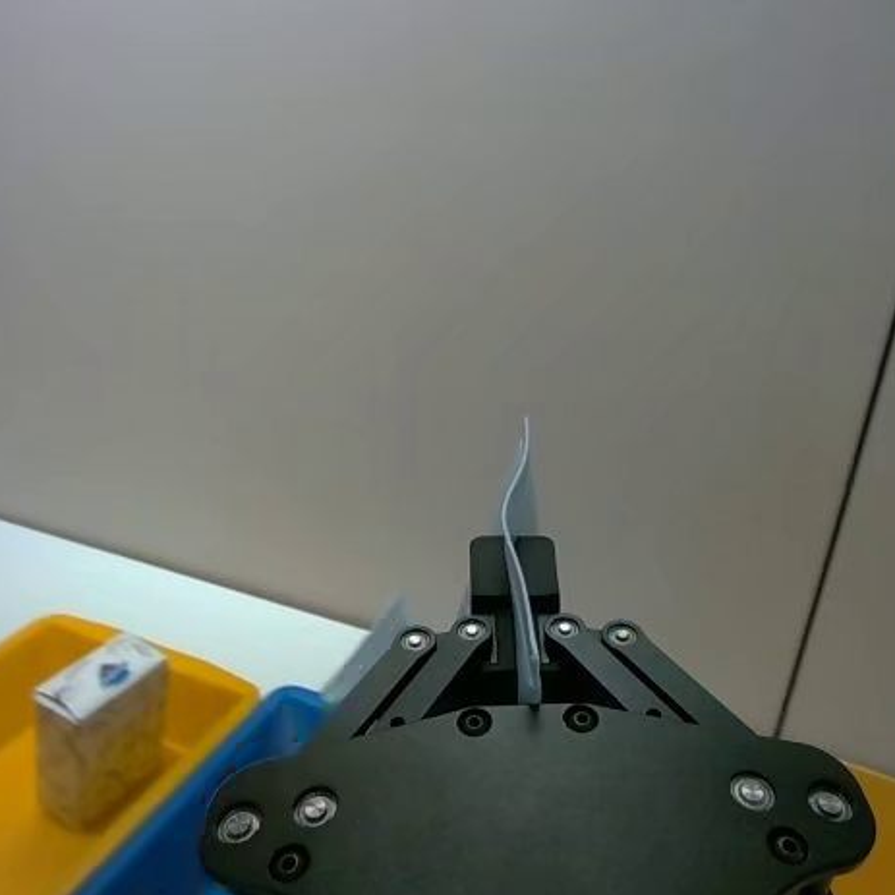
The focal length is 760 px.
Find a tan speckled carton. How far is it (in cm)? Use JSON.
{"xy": [99, 725], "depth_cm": 38.6}
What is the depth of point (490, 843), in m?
0.098
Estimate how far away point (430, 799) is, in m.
0.106
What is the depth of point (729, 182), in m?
0.406
